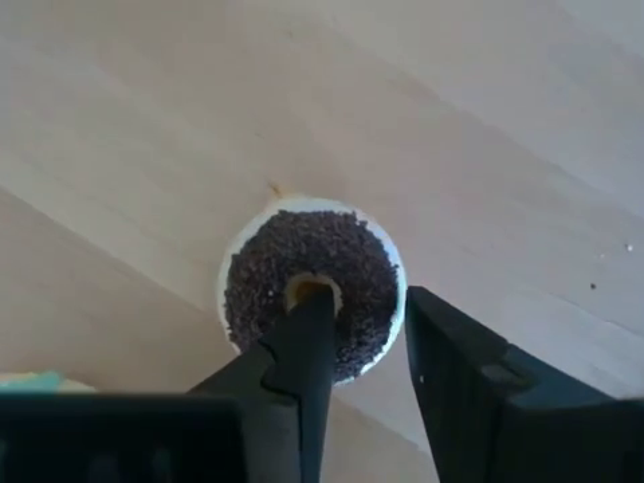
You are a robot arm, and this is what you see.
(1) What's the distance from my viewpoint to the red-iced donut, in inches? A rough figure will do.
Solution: No red-iced donut in view, so I can't say.
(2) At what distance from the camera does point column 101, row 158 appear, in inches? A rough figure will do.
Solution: I'd say 5 in.
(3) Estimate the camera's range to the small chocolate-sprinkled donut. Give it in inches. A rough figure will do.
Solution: Depth: 4 in.
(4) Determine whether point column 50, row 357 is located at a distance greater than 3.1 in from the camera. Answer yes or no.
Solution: Yes.
